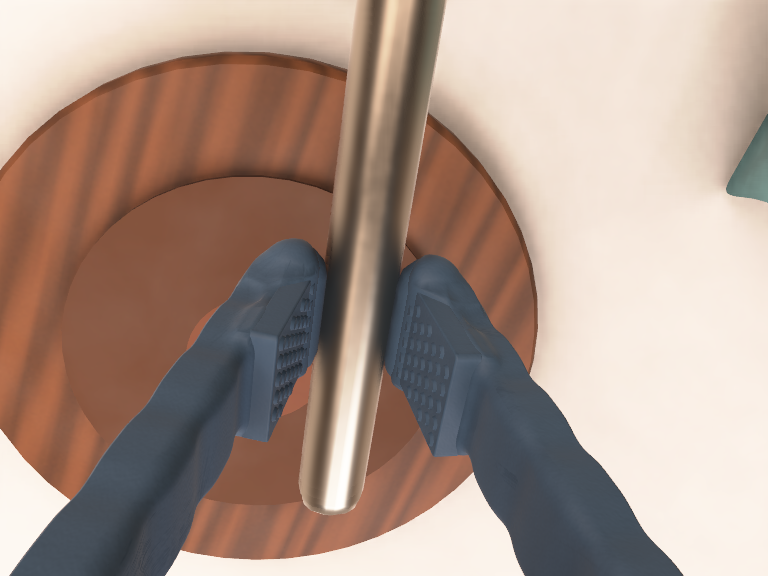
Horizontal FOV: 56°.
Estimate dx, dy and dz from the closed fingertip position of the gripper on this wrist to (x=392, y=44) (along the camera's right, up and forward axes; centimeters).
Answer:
(0.9, 5.2, -3.7)

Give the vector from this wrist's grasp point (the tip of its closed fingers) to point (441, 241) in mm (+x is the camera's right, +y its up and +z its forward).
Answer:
(29, 23, 99)

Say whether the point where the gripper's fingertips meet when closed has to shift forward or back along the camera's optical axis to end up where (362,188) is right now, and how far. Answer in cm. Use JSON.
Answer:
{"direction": "back", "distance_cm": 2.4}

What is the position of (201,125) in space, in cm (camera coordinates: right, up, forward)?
(-6.3, 5.7, 25.0)

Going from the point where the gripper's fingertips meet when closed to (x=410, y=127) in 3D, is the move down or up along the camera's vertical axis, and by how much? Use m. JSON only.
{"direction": "up", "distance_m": 0.038}

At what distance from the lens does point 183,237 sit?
260 millimetres

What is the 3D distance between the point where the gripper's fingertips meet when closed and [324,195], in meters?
0.091

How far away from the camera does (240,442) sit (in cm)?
30.1

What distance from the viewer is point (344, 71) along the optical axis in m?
0.252

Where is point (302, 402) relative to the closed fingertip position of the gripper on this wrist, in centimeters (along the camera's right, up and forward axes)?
(-2.7, -4.2, 11.8)

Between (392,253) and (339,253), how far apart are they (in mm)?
12

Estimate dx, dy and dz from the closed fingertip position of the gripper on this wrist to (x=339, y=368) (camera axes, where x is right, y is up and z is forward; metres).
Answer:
(-0.004, -0.015, -0.004)

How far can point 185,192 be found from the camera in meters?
0.254

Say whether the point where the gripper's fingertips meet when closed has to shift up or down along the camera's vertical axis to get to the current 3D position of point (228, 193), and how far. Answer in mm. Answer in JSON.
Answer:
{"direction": "up", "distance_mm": 38}

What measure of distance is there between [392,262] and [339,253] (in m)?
0.012

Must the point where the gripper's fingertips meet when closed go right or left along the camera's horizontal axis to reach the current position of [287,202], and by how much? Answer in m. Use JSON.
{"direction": "left", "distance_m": 0.028}

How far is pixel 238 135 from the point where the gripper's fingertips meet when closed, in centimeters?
10.5

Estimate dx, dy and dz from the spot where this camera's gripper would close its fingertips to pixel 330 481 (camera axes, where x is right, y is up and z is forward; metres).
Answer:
(-0.007, -0.046, 0.010)

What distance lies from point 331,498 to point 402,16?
12.1 centimetres

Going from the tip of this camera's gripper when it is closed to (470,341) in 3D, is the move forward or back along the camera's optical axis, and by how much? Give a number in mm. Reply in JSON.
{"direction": "back", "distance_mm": 33}
